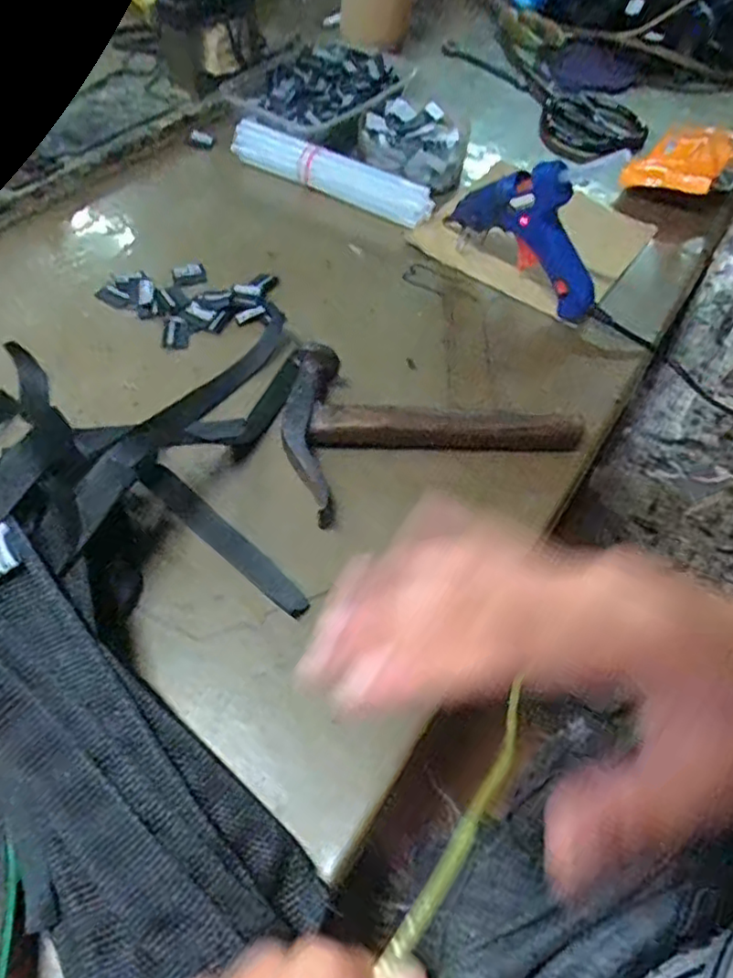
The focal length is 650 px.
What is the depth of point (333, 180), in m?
0.54
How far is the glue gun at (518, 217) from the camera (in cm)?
47.1
